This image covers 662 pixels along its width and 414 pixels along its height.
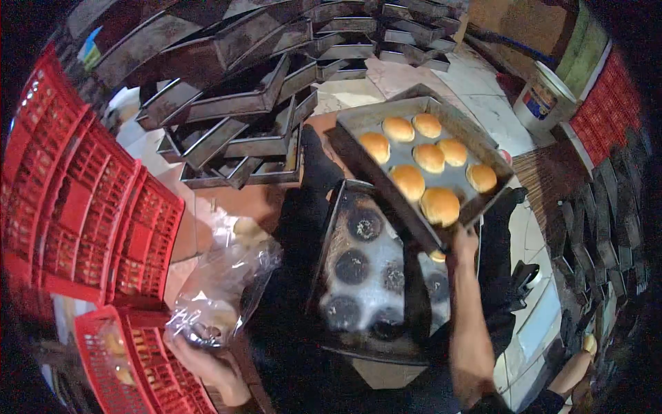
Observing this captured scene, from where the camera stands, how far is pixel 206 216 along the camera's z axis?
1.907 ft

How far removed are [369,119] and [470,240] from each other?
0.434m

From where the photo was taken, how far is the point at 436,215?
446 millimetres

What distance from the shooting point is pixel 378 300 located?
1.575 feet

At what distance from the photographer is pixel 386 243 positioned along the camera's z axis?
1.750 feet

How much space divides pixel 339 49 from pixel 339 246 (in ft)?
2.516

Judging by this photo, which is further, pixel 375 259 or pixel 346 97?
pixel 346 97

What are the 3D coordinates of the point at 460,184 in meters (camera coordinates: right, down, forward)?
(0.362, -0.072, 0.520)

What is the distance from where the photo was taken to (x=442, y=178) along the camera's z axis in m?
0.518

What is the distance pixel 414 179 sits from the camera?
18.84 inches

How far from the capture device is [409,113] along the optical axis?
2.026 ft

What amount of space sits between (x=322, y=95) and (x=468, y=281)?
810 millimetres

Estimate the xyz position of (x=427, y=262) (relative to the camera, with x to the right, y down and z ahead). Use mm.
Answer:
(258, 138, 517)

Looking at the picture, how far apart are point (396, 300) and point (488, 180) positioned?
427mm

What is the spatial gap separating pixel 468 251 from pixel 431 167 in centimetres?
28.5

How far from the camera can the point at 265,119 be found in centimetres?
52.7

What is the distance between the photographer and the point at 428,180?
514mm

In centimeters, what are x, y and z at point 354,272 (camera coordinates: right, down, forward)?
(5.9, 15.3, 51.1)

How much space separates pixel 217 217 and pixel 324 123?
47.7 centimetres
